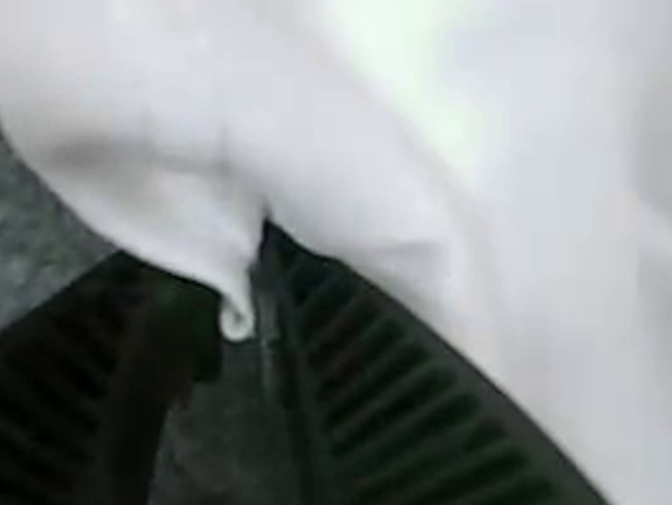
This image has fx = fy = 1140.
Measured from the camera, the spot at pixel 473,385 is 10.6 cm away.
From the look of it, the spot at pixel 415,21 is 11.3 cm from the camera.
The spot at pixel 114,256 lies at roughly 11.9 cm from the camera.
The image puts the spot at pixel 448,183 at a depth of 12.1 cm.
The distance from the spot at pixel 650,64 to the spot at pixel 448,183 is 2.4 cm.
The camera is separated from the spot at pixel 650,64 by 12.1 cm.
